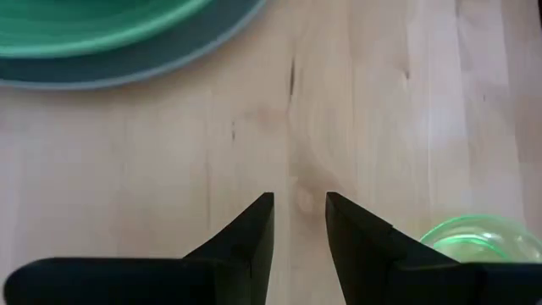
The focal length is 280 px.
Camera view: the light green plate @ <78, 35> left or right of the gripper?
left

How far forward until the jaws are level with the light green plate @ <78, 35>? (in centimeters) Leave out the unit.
4.6

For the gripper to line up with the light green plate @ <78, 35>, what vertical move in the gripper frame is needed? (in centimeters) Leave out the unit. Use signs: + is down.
-6.5

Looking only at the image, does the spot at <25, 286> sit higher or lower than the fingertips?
lower

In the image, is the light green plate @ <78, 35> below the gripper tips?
no

